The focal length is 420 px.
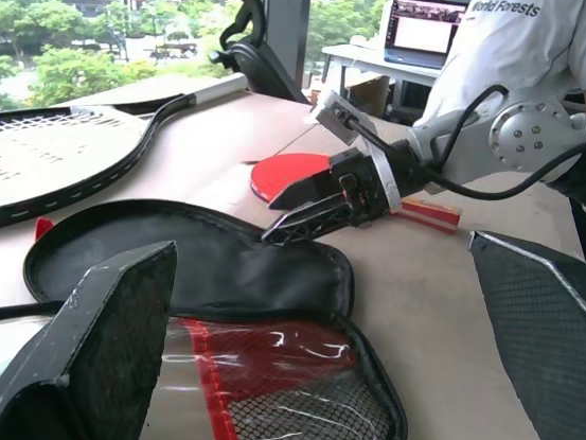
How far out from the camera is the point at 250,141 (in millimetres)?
586

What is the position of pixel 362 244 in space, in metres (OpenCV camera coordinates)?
(0.065, 0.023, 0.392)

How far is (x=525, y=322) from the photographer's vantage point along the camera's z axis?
0.08 metres

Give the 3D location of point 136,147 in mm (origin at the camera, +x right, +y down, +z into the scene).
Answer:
(-185, -85, 492)

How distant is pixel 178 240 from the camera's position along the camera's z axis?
364 millimetres

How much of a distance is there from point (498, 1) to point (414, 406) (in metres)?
1.00

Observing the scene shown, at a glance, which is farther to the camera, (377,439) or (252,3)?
(252,3)

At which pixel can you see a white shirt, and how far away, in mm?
[510,40], 939 mm

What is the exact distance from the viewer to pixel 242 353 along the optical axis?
0.819 feet

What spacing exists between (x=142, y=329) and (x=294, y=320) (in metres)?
0.21

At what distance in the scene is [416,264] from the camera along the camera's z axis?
0.38 m

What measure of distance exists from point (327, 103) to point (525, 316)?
0.856 feet

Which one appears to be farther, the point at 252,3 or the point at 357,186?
the point at 252,3

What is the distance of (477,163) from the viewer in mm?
327

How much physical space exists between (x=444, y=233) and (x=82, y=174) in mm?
384

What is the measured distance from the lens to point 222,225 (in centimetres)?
38.9

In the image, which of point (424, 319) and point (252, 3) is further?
point (252, 3)

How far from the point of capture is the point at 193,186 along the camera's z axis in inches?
18.20
